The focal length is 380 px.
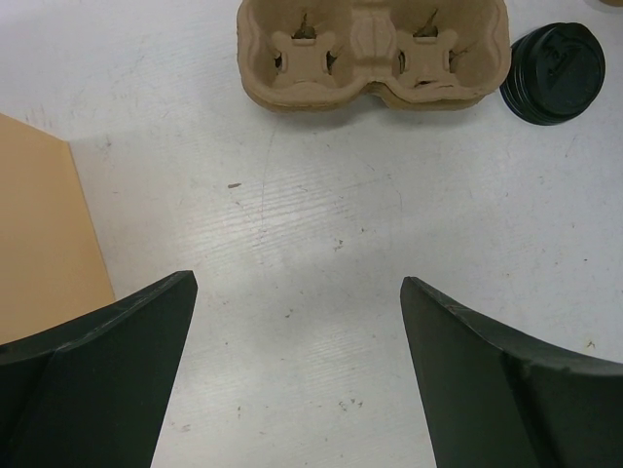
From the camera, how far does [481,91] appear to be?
0.295 m

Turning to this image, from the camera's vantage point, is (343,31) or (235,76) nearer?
(343,31)

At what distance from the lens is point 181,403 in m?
0.356

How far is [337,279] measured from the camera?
1.187 feet

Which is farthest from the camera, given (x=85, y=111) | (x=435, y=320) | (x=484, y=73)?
(x=85, y=111)

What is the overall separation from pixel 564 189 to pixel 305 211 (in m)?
0.253

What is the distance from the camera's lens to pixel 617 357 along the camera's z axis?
1.208 ft

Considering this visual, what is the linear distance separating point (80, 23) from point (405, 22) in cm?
30.1

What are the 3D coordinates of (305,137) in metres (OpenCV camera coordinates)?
(-0.004, -0.095, 0.362)

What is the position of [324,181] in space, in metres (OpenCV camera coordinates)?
(0.014, -0.053, 0.362)

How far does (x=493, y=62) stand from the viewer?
303 millimetres

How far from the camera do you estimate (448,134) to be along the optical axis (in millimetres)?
366

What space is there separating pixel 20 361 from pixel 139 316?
0.039 metres

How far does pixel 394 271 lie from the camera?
0.363 meters

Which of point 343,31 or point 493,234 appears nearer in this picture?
point 343,31

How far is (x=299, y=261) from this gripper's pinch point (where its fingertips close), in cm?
21.2

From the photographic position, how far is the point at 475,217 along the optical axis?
36.6cm

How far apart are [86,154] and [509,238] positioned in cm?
41.0

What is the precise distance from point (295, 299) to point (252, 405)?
0.350ft

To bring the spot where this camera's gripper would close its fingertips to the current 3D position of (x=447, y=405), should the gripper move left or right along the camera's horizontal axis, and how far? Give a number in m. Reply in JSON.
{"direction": "right", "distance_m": 0.041}

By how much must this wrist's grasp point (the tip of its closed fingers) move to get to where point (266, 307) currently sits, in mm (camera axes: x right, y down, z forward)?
(-36, 48, 210)

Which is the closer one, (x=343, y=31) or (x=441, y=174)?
(x=343, y=31)

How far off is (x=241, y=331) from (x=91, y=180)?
19.9 centimetres

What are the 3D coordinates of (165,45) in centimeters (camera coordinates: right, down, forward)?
(-13.6, -18.2, 35.9)

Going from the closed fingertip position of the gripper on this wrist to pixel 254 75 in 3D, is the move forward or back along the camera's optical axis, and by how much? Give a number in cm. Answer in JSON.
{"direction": "forward", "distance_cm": 14.5}

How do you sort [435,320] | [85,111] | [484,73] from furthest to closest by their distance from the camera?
[85,111]
[484,73]
[435,320]

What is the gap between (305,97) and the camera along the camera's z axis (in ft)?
0.965
